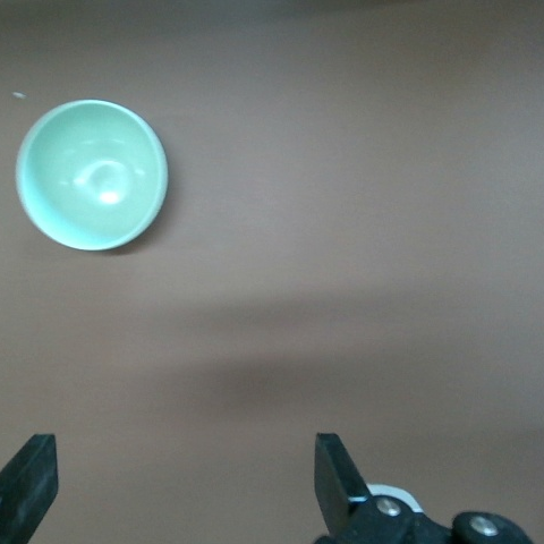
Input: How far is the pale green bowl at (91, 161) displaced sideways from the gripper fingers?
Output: From here, 11.3 centimeters to the left.
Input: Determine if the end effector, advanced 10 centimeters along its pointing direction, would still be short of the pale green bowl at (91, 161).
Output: yes
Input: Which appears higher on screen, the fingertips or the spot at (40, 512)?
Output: In the photo, the fingertips appear higher than the spot at (40, 512).
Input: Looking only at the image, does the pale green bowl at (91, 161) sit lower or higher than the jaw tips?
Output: In the image, the pale green bowl at (91, 161) appears higher than the jaw tips.
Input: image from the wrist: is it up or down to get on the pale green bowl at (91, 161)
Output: Head up to aim at the pale green bowl at (91, 161).
